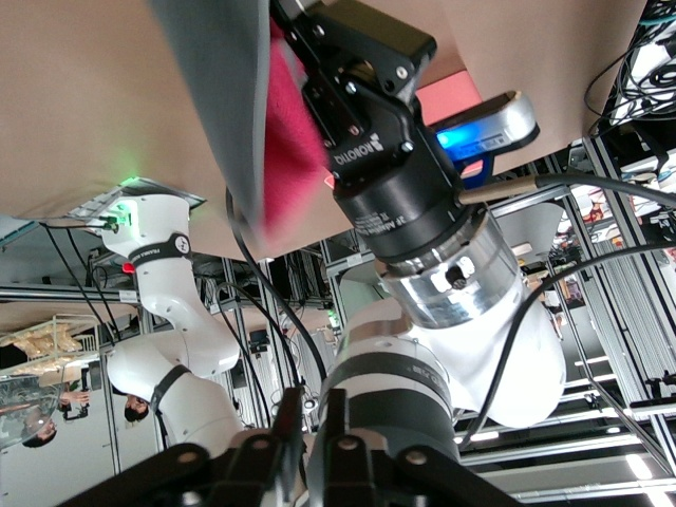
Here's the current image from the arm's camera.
Estimate, in the real 3D scene, the distance from the point at (x=524, y=360) to the point at (x=82, y=80). [mm]
649 millimeters.
The point at (x=524, y=360) — depth? [mm]
329 millimeters.
Tell me the distance from the viewpoint to the point at (x=190, y=476). [mm]
104 millimeters.
Next: depth of the point at (x=153, y=146) minus depth of the point at (x=492, y=142). [mm]
471 millimeters.
how far is the point at (x=382, y=490) from the point at (x=43, y=171) in real life
[mm]
871 millimeters.
Quick one: depth of the point at (x=382, y=490)? [mm]
107 millimeters.
